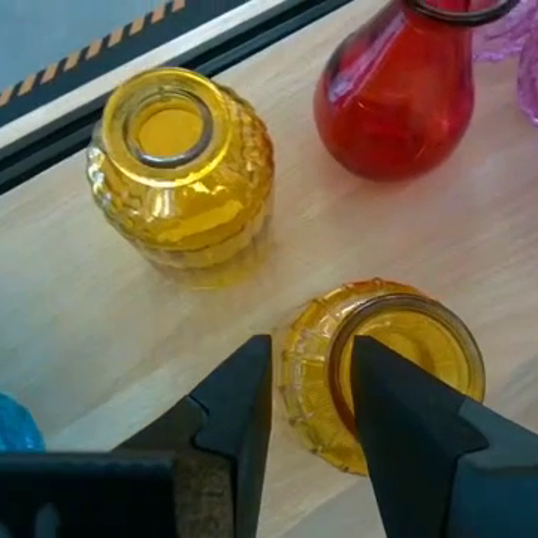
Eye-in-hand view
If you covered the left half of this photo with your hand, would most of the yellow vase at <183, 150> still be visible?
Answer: No.
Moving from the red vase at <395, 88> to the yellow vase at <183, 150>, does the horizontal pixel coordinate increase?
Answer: No.
